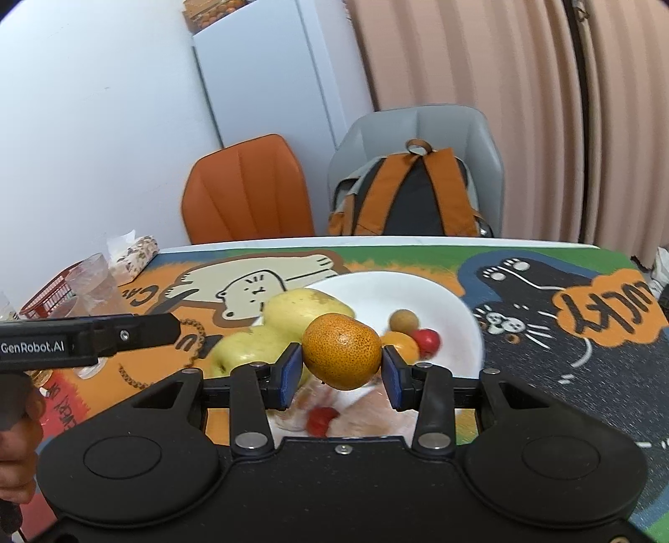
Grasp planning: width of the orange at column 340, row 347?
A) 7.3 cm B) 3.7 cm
B
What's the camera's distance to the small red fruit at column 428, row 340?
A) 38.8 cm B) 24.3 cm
B
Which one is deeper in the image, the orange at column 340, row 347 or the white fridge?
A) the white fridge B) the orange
A
